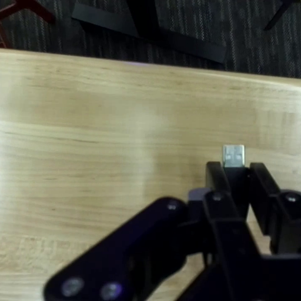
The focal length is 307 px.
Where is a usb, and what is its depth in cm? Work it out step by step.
Location: (234, 155)
Edges: (233, 144), (233, 167)
Apparent size = 167 − 144 = 23 px
Real size ≈ 1.3 cm
Distance from the camera = focal length × real size ÷ apparent size = 307 × 1.3 ÷ 23 = 17.4 cm
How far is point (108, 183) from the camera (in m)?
0.217
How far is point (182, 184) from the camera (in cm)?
21.6
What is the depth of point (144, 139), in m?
0.216
